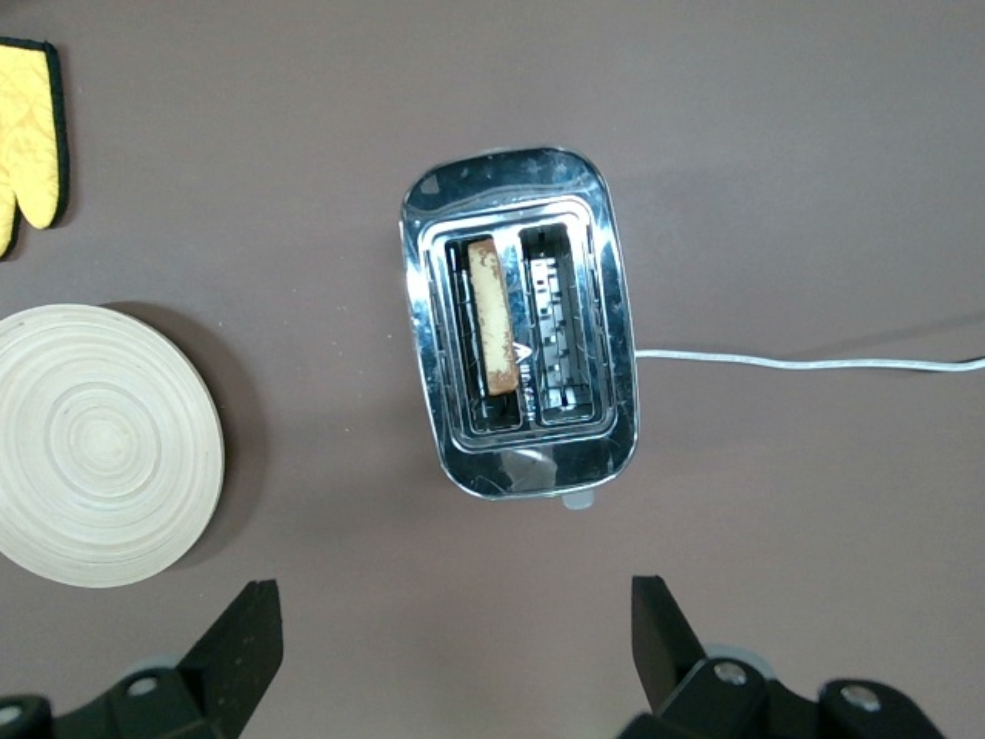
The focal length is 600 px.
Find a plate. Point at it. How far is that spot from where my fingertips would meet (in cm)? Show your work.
Where the fingertips would meet: pixel (457, 588), depth ~ 16.4 cm
Plate: pixel (111, 431), depth ~ 63.3 cm
Forward = object depth - fingertip depth = 63.3 - 16.4 = 46.9 cm
Right of the fingertips ~ -40.2 cm
Down from the fingertips ~ 0.4 cm
Distance = sqrt(forward**2 + right**2 + down**2) = sqrt(46.9**2 + (-40.2)**2 + 0.4**2) = 61.8 cm
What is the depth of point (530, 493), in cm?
43.4
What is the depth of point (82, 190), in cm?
61.8
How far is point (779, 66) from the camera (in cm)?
54.9
